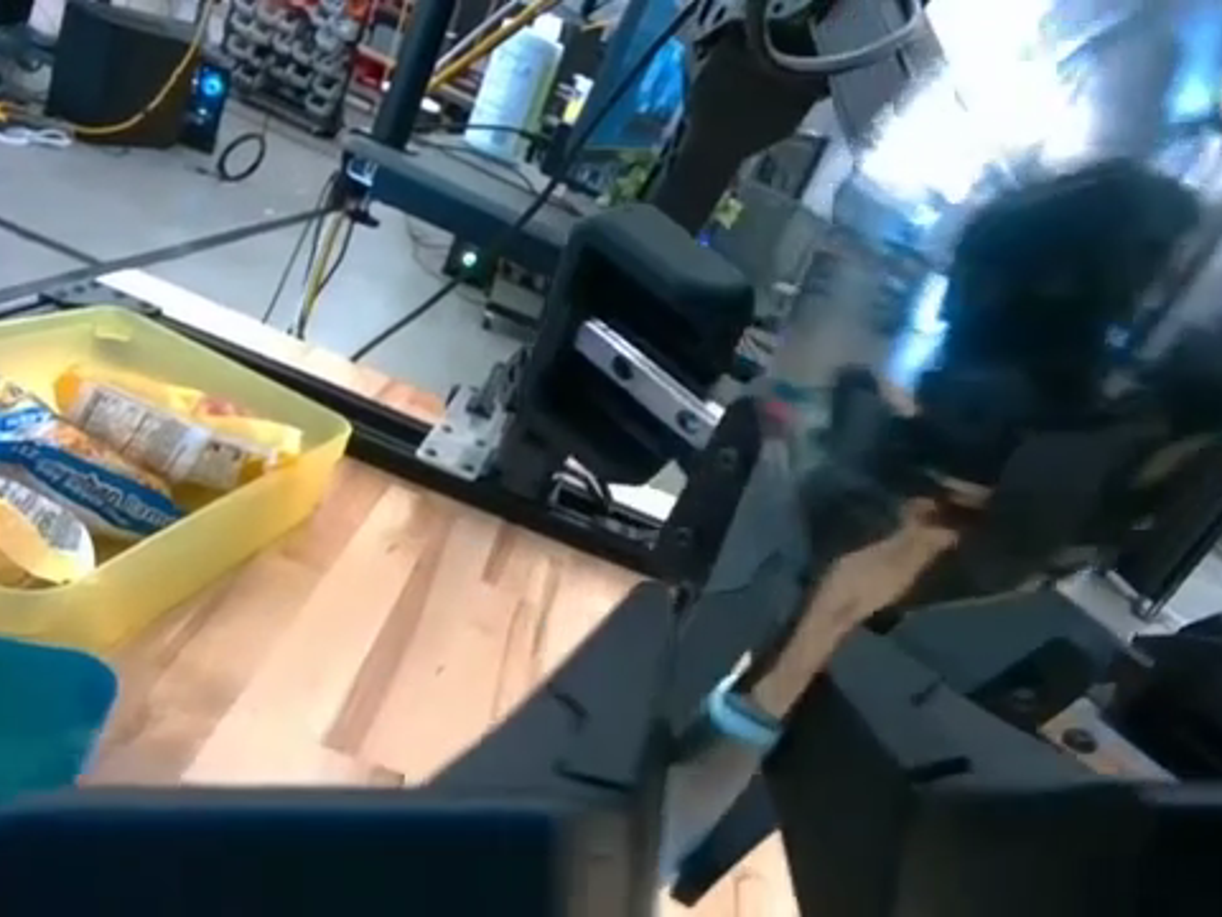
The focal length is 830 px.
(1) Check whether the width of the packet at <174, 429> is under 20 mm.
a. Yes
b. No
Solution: b
